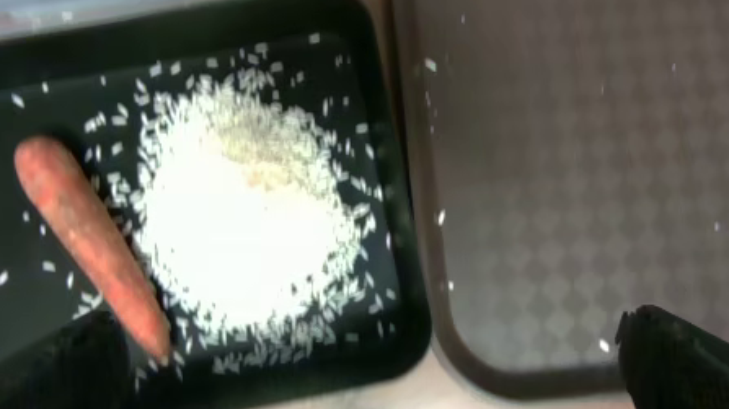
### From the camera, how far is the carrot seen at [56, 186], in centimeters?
The estimated depth of the carrot seen at [56, 186] from the camera is 25.2 cm.

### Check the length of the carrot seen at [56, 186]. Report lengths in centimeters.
A ruler laid along the carrot seen at [56, 186] would read about 12.5 cm.

